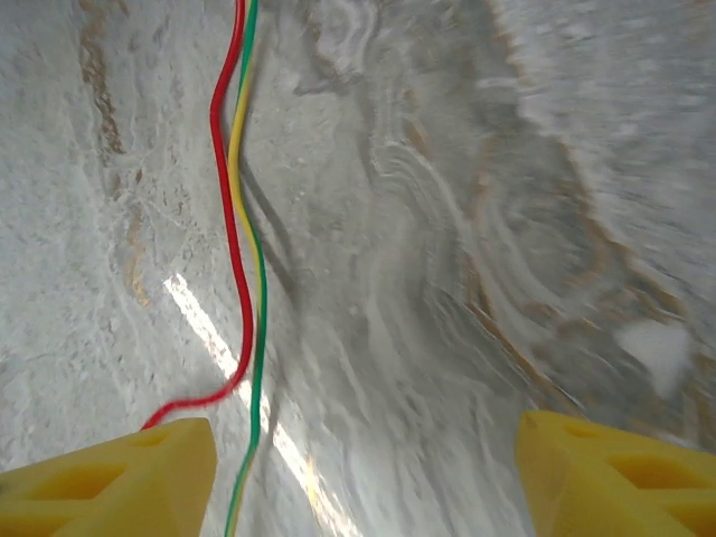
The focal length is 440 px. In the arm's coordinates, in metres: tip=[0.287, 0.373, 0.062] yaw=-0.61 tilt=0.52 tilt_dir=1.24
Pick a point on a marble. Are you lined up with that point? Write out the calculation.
Marble: pixel (461, 285)
Where the gripper would land: (385, 389)
Offset right in the picture: about 0.024 m
Offset up in the picture: about 0.032 m
Picture right, in the arm's axes = (cos(yaw), sin(yaw)) = (cos(-0.61), sin(-0.61)) = (0.820, -0.573)
Picture up, in the arm's axes = (-sin(yaw), cos(yaw)) = (0.573, 0.820)
Move = offset right * picture right + offset up * picture up = 0.024 * (0.820, -0.573) + 0.032 * (0.573, 0.820) = (0.038, 0.012) m
Goal = tip + move = (0.287, 0.373) + (0.038, 0.012) = (0.325, 0.385) m
Distance to move = sqrt(0.038^2 + 0.012^2) = 0.040 m
Lined up (within 0.02 m)? 0.040 >= 0.02, so no
